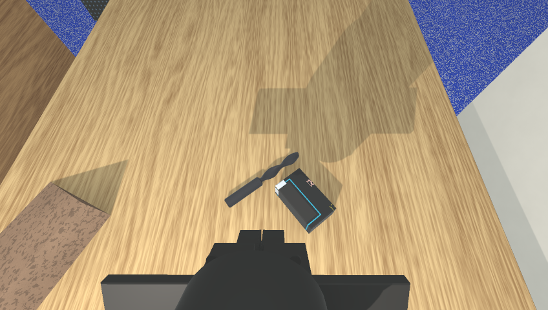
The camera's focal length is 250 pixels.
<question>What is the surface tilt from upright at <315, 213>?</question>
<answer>90°</answer>
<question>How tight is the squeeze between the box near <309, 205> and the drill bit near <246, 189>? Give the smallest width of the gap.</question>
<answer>13 millimetres</answer>
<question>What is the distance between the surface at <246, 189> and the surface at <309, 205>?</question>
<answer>64 millimetres</answer>
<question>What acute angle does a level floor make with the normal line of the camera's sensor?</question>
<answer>61°</answer>
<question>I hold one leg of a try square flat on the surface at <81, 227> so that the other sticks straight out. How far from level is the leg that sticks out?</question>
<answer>0°</answer>
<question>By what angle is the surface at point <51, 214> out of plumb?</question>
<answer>64°</answer>
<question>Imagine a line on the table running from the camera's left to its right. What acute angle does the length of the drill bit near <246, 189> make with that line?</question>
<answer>37°</answer>
